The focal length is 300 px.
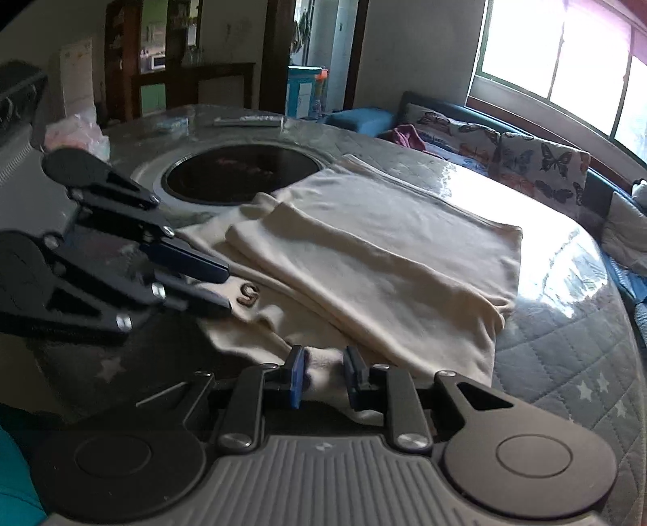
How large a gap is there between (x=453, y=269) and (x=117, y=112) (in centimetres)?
503.1

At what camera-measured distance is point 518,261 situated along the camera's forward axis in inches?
11.98

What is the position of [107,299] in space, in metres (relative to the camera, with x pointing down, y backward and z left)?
(0.009, -0.119, 0.106)

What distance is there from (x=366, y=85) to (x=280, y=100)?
927mm

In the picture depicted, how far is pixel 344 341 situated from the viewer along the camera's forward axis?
0.189 meters

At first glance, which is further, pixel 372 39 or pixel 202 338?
pixel 372 39

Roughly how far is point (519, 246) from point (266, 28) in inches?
101.97

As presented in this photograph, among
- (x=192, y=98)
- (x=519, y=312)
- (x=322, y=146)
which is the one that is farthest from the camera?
(x=192, y=98)

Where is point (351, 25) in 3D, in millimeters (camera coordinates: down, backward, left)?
(-3616, -3096, -380)

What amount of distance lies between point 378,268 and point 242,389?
0.595 ft

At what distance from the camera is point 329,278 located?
232mm

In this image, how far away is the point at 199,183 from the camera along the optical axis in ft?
1.228

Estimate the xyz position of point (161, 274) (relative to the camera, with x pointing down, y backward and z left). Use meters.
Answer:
(-0.003, -0.147, 0.089)

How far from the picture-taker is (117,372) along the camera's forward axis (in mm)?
161

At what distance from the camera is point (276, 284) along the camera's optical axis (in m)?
0.212

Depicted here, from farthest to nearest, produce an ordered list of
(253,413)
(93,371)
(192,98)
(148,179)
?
(192,98) → (148,179) → (93,371) → (253,413)

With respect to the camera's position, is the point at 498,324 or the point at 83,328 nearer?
the point at 83,328

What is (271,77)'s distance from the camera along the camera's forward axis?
7.002 feet

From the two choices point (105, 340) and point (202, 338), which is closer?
point (105, 340)

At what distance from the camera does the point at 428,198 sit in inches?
15.50

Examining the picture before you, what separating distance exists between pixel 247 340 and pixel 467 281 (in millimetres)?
209

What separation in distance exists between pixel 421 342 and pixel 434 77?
2.075 metres

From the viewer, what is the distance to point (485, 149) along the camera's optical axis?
58.80 inches
